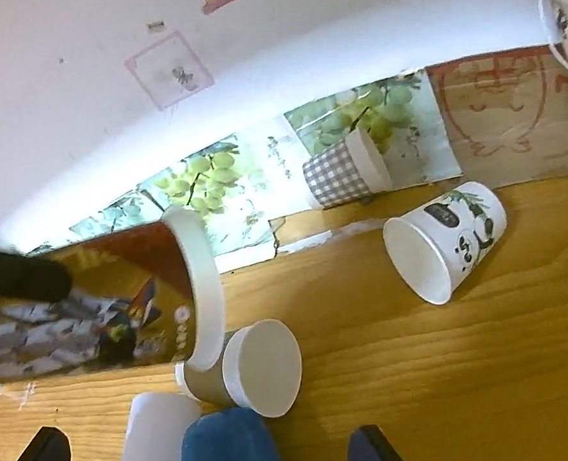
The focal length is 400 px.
**Need the farther of the checked cup at <347, 168> and the translucent white cup at <154, 460> from the camera.**
the checked cup

**distance camera the white panda cup at <449, 248>
In centimeters, please.**
around 26.3cm

**Compare the depth of the point at <264, 347> and the point at <348, 144>. Which is farther?**
the point at <348, 144>

**Give me the depth of the point at <23, 119>. In centimeters, please.**
around 41.9cm

**Give the depth of the point at <242, 442> relative to the camera. In centimeters, please.**
around 22.6cm

**Am I right that the point at <230, 18> is closer to the camera than the point at <119, 172>, or not?**
yep

**Depth to the point at <392, 318>, please. In centimeters, please.**
around 30.7cm

